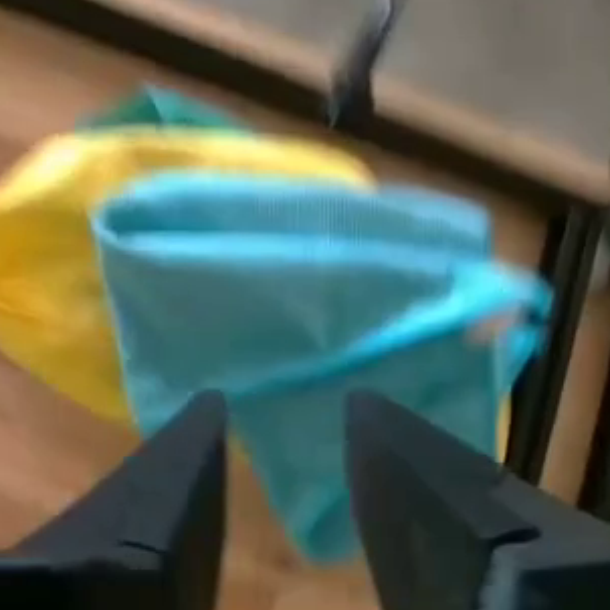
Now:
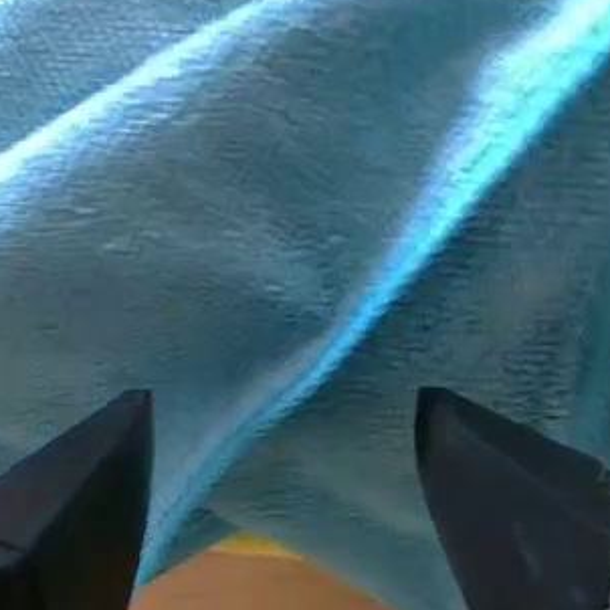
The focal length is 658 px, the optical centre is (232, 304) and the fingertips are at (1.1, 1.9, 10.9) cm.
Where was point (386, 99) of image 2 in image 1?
[382, 298]
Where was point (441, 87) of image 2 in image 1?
[398, 304]
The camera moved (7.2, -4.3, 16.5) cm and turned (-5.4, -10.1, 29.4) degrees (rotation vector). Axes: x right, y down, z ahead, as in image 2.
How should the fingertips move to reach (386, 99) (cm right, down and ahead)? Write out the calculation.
Match in image 1: (382, 298)
Lens distortion: small
With the camera's turn undone = (382, 298) rotated by (5.4, 10.1, -29.4) degrees = (467, 128)
Disparity in x = 467 − 386 = 81 px
Pixels from centre = 467 − 232 = 235 px
Depth = (focal length × move right − pixels from centre × move ahead) ÷ disparity = (658 × 7.2 − 235 × 16.5) ÷ 81 = (4737.6 − 3877.5) ÷ 81 = 860.1 ÷ 81 = 10.6 cm
Right of the camera = (x − centre x) × depth ÷ focal length = (386 − 232) × 10.6 ÷ 658 = 2.5 cm
Down from the camera = (y − centre y) × depth ÷ focal length = (99 − 304) × 10.6 ÷ 658 = -3.3 cm
Offset = (right, down, depth) − fingertips = (2.5, -3.3, 10.6) − (1.1, 1.9, 10.9) = (1.4, -5.2, -0.3) cm
Between the fingers? no
